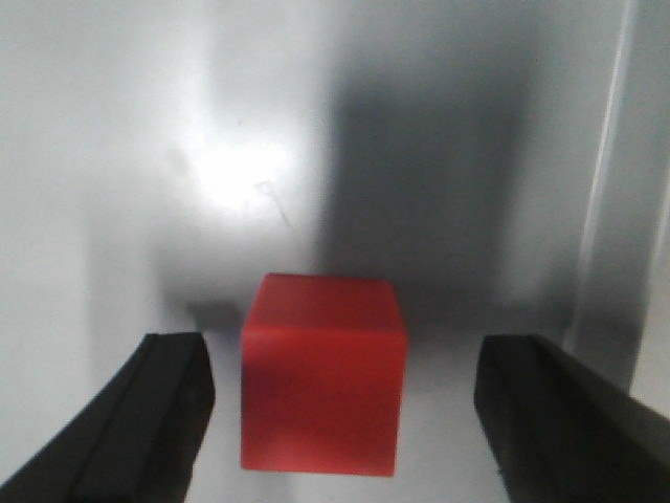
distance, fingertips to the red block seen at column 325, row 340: 1.9 centimetres
